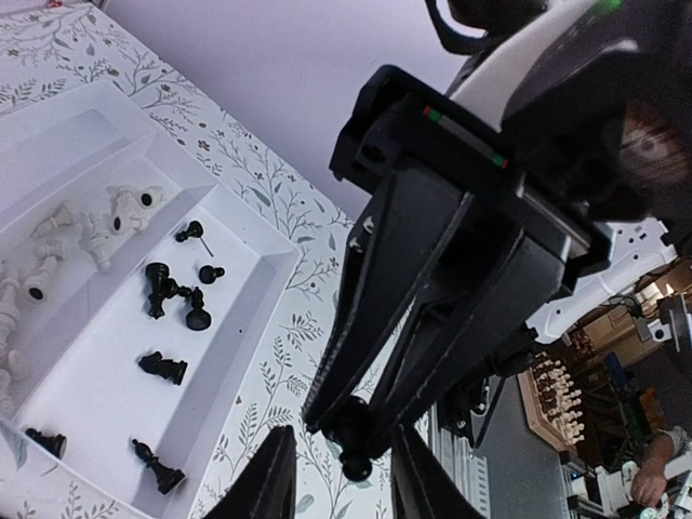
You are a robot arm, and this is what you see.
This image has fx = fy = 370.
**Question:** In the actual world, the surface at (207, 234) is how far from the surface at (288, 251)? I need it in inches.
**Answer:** 3.2 in

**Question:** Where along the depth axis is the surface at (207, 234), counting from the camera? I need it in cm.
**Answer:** That's 32.2 cm.

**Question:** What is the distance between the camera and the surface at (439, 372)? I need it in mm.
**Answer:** 96 mm, roughly.

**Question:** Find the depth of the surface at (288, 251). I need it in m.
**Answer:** 0.358 m or so.

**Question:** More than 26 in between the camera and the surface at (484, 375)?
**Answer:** No.

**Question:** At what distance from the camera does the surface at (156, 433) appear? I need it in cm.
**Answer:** The camera is 19.3 cm from the surface at (156, 433).

